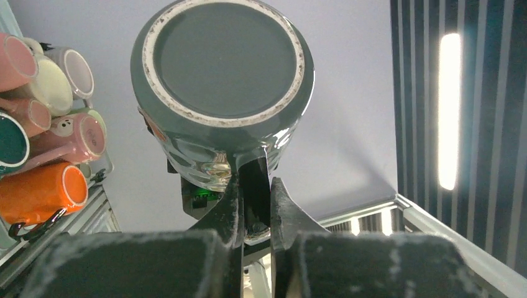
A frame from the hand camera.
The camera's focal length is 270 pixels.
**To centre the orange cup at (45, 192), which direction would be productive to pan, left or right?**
Left.

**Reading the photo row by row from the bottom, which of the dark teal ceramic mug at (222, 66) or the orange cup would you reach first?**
The orange cup.

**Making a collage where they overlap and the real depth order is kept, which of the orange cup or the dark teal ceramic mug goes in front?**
The dark teal ceramic mug.

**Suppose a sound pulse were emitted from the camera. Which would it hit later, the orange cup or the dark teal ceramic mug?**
The orange cup.

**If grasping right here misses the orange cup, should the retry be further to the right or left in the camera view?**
Left.

